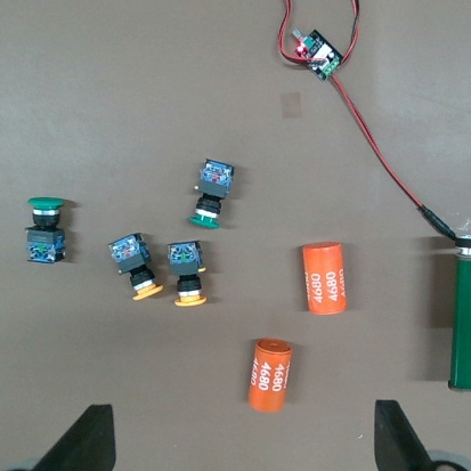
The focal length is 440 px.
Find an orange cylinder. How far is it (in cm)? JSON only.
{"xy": [273, 355], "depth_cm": 52.9}
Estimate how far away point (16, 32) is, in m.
0.523
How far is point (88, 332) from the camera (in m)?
0.576
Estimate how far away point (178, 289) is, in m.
0.538
